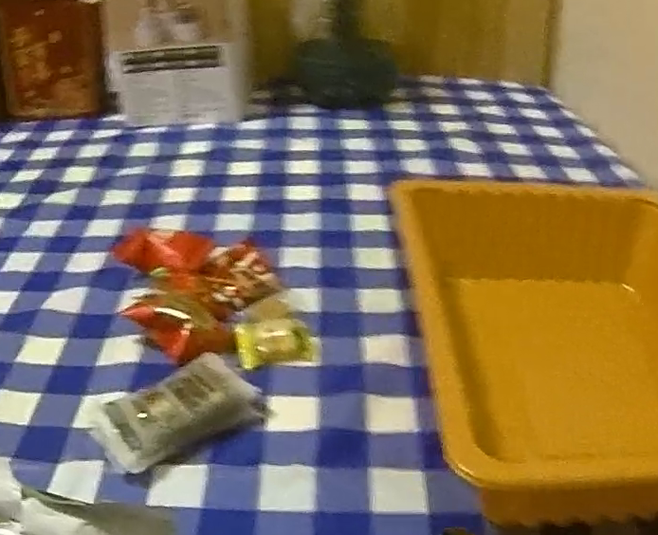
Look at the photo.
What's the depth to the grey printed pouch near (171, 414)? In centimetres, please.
35.5
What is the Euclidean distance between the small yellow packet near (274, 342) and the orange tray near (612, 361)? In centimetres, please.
22.0
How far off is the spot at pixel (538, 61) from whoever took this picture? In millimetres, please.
917
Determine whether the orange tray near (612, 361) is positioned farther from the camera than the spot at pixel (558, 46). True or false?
false
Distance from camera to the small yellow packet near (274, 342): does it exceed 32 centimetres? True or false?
true
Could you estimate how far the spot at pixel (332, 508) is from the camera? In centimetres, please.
33.2
